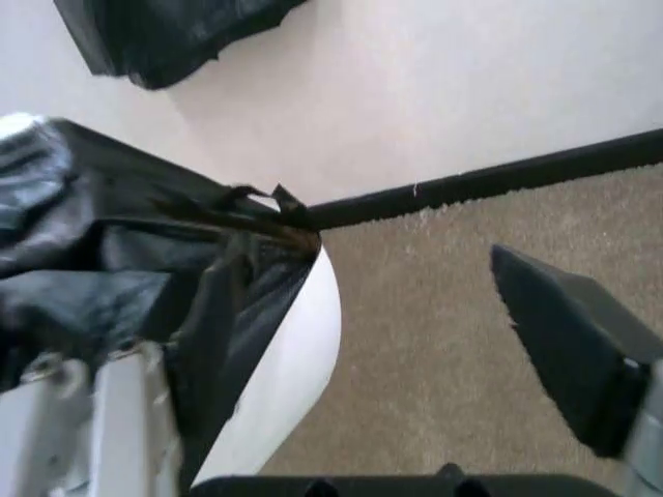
Q1. How far from the camera would you say point <338, 403> is, in centimetres? No need to be exact.
A1. 53 cm.

Q2. Does point <431, 178> sit beyond the 40 cm mark from the camera?
A2. Yes.

Q3. Which is nearer in depth, point <209, 89> or point <387, 36>?
A3. Point <387, 36>.

Q4. What depth would a depth sensor at the camera report for point <466, 105>, in centimetres? No need to be exact.
A4. 48 cm.

Q5. From the camera, how far is point <494, 405>, in centimetres? No need to be exact.
A5. 46 cm.

Q6. How much is the distance from point <209, 89> to point <431, 178>, in centimetres? No need to be exact.
A6. 37 cm.

Q7. What's the depth to point <310, 58>, in centimetres? No need to be exact.
A7. 45 cm.

